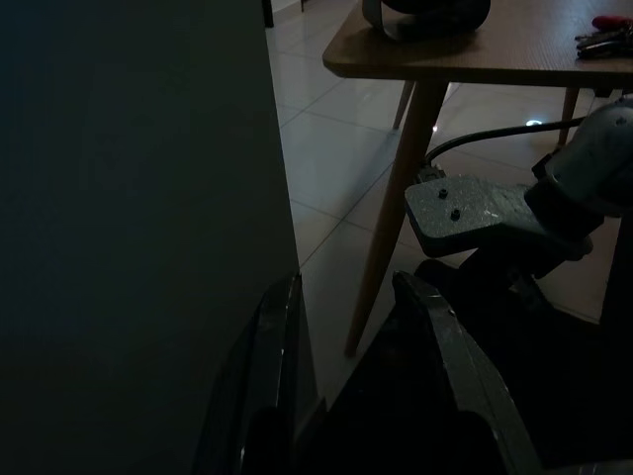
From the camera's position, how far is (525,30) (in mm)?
524

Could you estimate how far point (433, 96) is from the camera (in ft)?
1.946

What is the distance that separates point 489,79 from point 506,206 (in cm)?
27.2

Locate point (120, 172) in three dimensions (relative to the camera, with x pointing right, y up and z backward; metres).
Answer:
(-0.136, 0.045, -0.272)

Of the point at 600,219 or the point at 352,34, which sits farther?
the point at 352,34

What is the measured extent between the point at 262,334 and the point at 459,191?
241mm

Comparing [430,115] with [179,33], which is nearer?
[179,33]

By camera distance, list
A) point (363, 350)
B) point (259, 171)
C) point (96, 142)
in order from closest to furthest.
1. point (96, 142)
2. point (259, 171)
3. point (363, 350)

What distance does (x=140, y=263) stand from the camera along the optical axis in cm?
31.7

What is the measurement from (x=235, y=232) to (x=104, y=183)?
16.1cm

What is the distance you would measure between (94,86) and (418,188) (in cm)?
22.5

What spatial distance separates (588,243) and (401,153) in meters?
0.453

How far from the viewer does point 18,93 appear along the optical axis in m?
0.204

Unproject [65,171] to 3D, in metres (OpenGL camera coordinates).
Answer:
(-0.152, 0.040, -0.239)

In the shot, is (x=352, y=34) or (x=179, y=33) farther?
(x=352, y=34)

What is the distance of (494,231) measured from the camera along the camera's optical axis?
276 millimetres

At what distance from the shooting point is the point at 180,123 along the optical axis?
302 millimetres

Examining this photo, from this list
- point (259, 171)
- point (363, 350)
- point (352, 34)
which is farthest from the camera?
point (363, 350)

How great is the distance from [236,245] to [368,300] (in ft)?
1.681

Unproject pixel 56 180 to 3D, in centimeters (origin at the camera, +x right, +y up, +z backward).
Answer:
(-15.6, 3.4, -23.6)

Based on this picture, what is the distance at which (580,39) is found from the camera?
0.485 meters

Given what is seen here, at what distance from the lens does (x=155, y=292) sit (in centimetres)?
34.2

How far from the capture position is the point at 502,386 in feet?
0.242
